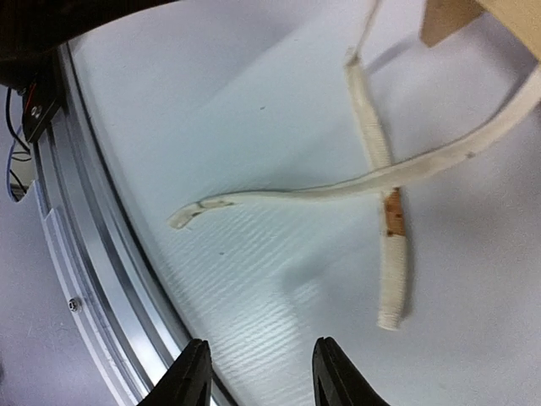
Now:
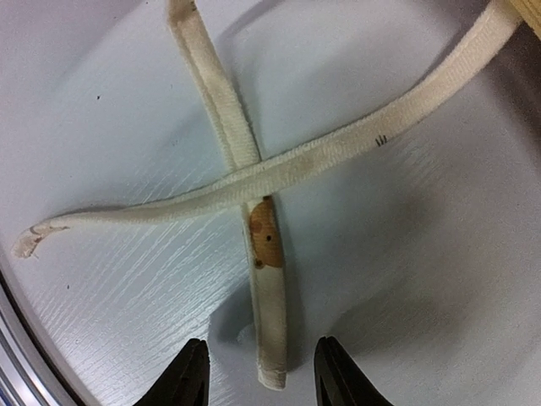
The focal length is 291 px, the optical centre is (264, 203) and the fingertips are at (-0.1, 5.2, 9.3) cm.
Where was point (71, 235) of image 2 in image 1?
[233, 211]
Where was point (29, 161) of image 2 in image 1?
[189, 151]
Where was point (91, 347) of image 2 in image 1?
[235, 304]
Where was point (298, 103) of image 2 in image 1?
[418, 127]
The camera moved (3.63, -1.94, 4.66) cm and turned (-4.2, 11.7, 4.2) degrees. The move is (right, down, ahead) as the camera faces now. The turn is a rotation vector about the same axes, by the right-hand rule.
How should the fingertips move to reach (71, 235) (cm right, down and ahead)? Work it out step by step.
Match in image 1: (233, 211)
Lens distortion: too large to triangulate
Depth ≈ 11.1 cm
Right of the camera ≈ -8.8 cm
Down from the camera ≈ 1.4 cm
From the fingertips = (right, down, depth) − fingertips = (-8.8, 1.4, 11.1) − (-0.1, 5.2, 9.3) = (-8.7, -3.8, 1.8) cm
Between the fingers? no
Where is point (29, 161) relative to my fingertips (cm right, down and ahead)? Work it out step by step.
Match in image 1: (189, 151)
Lens distortion: too large to triangulate
Depth ≈ 11.7 cm
Right of the camera ≈ -12.4 cm
Down from the camera ≈ -2.2 cm
From the fingertips = (right, down, depth) − fingertips = (-12.4, -2.2, 11.7) − (-0.1, 5.2, 9.3) = (-12.3, -7.4, 2.4) cm
Between the fingers? no
